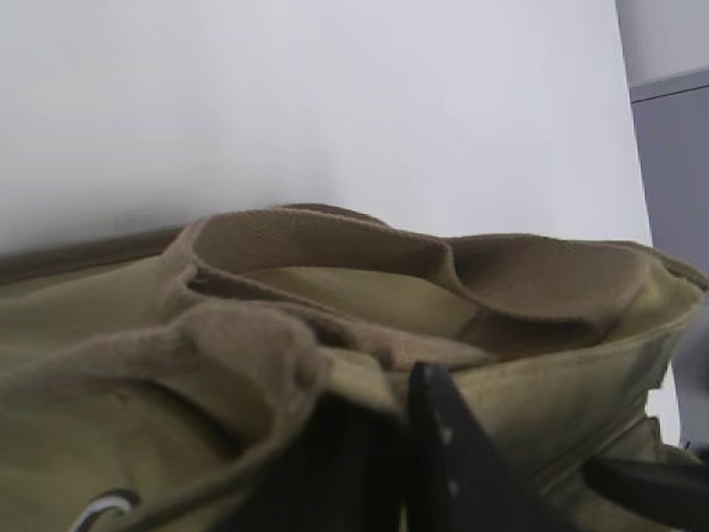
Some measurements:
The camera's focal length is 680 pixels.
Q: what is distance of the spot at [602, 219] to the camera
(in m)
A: 0.59
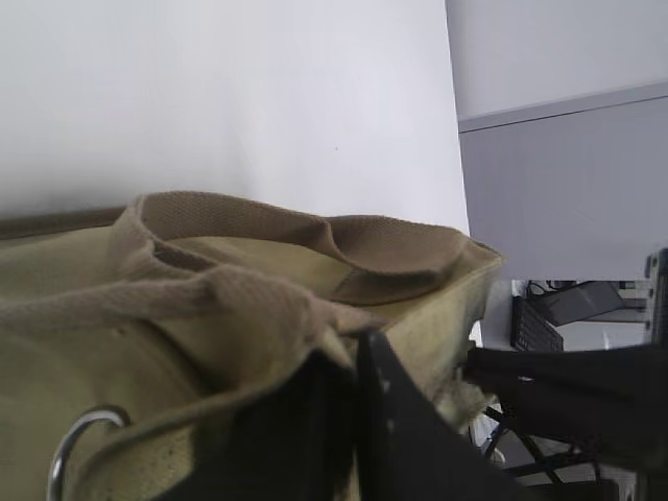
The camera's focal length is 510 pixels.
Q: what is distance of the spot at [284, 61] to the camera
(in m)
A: 0.41
